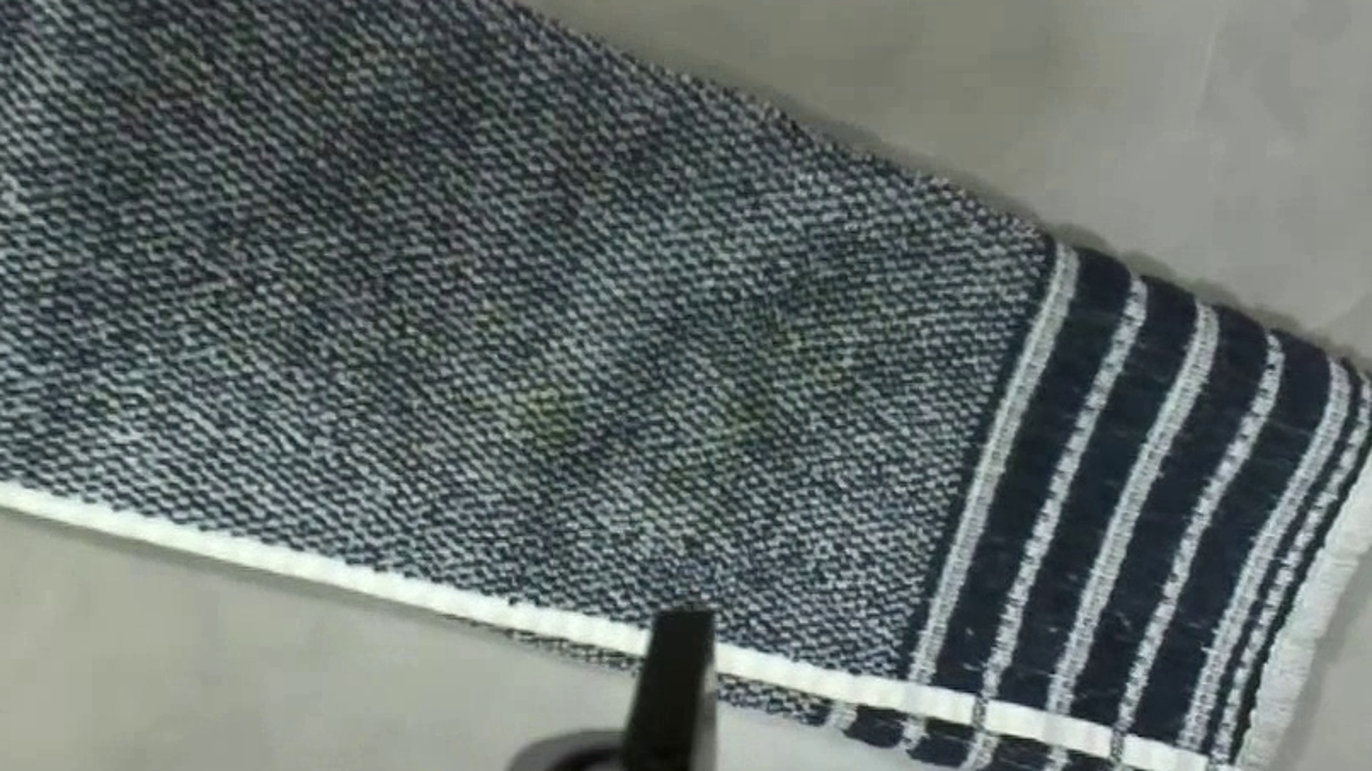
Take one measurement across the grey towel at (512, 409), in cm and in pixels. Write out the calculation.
Actual span ≈ 13.7 cm
Edge pixels: (456, 613), (611, 52)
Span in the image = √((611 - 456)² + (613 - 52)²) = 582 px
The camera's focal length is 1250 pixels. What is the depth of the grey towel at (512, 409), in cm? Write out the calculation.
Depth = focal length × actual span / span in the image = 1250 × 13.7 / 582 = 29.4 cm
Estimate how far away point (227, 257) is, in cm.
28.2
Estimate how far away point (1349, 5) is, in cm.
31.0
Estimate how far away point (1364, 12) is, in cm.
31.1
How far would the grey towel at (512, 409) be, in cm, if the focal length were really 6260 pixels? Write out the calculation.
Depth = focal length × actual span / span in the image = 6260 × 13.7 / 582 = 147.4 cm
